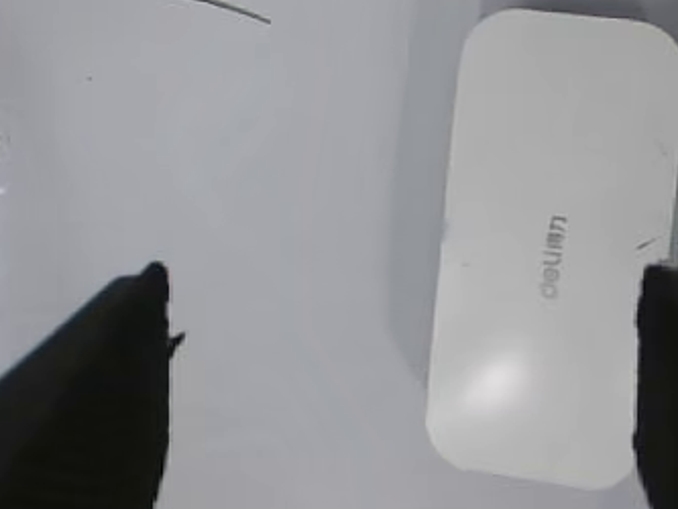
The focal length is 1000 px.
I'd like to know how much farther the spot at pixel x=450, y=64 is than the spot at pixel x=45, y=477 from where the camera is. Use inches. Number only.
8.5
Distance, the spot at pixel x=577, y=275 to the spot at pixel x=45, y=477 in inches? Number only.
8.3
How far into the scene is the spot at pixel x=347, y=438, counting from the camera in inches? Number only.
13.3
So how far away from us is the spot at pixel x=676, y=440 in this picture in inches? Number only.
4.1
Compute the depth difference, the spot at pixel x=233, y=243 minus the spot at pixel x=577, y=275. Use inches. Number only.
2.2
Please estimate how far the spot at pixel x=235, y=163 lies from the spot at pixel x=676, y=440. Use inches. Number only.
9.3
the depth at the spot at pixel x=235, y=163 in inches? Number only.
12.8
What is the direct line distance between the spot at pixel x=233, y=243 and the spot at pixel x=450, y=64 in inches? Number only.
3.6
